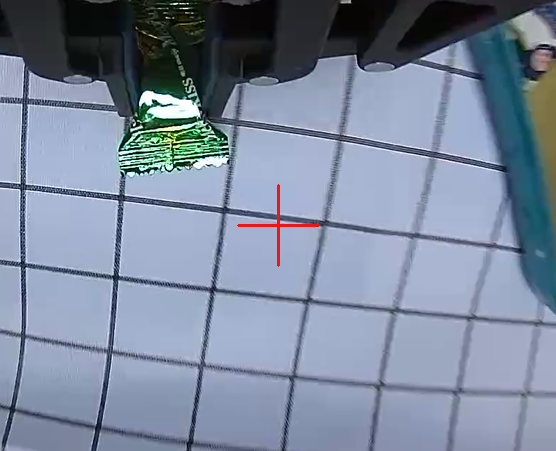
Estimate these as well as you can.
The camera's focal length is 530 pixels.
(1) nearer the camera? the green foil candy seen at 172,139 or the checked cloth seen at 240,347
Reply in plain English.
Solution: It looks like the green foil candy is nearer.
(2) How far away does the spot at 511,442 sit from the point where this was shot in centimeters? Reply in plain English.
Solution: I'd estimate 22.8 centimeters.
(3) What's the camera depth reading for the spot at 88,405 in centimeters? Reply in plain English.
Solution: Approximately 20.8 centimeters.
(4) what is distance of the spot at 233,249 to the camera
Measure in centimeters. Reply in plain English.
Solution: I'd say 21.0 centimeters.
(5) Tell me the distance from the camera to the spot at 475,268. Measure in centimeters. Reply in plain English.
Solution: I'd estimate 22.6 centimeters.
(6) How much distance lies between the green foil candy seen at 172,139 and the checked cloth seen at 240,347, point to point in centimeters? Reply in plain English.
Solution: About 11.1 centimeters, straight-line.
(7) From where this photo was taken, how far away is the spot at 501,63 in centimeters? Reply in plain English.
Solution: About 16.9 centimeters from the camera.
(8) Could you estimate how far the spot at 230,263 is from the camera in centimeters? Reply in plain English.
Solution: About 21.1 centimeters.
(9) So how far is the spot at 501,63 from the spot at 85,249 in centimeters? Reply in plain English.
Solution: Around 17.4 centimeters, point to point.
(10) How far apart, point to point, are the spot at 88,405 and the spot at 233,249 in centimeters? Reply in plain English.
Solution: Close to 9.2 centimeters.
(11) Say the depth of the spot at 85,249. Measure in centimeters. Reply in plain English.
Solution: Roughly 20.2 centimeters from the viewpoint.
